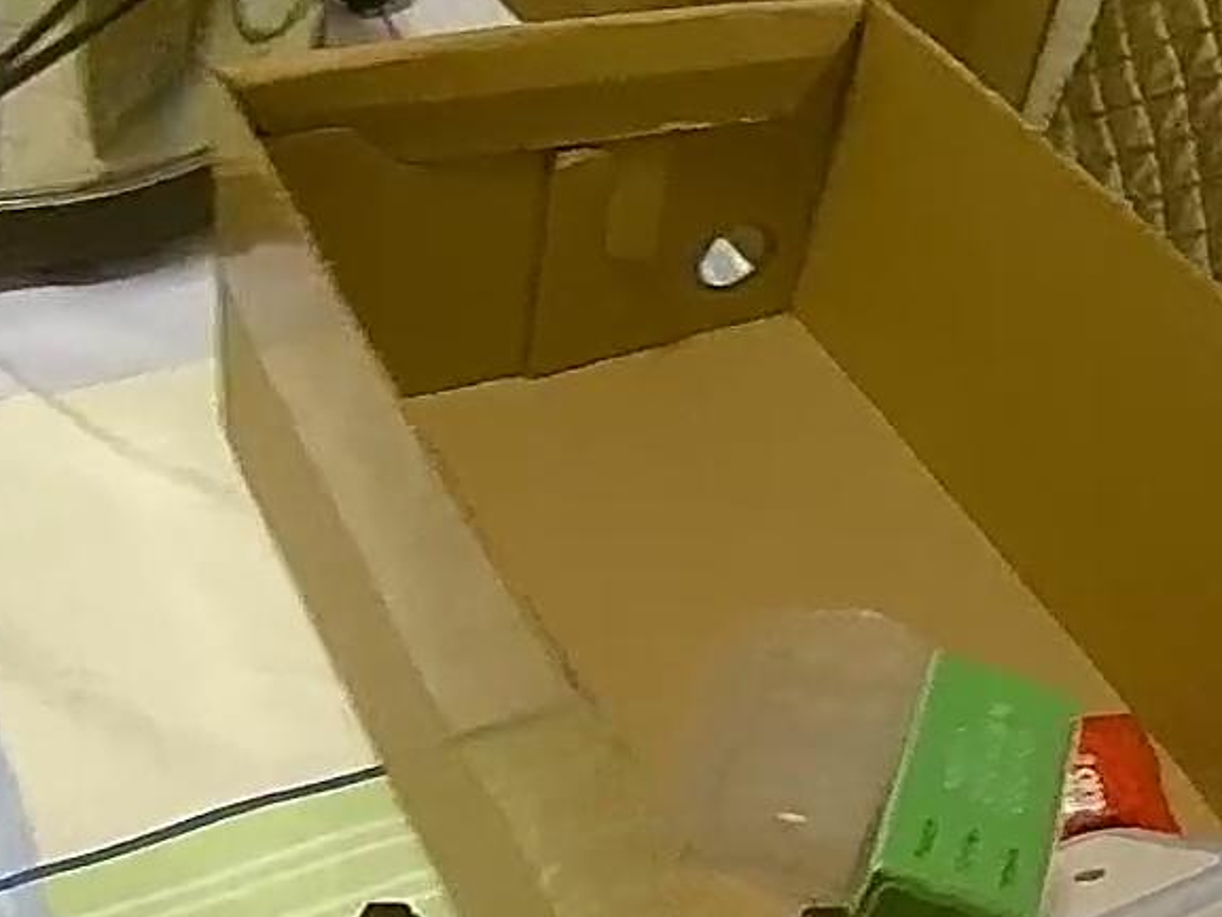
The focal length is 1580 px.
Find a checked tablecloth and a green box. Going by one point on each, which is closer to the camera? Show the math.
Checked tablecloth: at (56, 522), depth ≈ 44.1 cm
Green box: at (966, 839), depth ≈ 26.2 cm
Comparison: 26.2 < 44.1
Closer to the camera: green box
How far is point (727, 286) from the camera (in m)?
0.533
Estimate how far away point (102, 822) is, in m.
0.374
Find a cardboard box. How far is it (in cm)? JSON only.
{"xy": [1178, 394], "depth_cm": 39.7}
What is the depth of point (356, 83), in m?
0.403
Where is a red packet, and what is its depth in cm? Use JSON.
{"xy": [1115, 776], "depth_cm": 40.6}
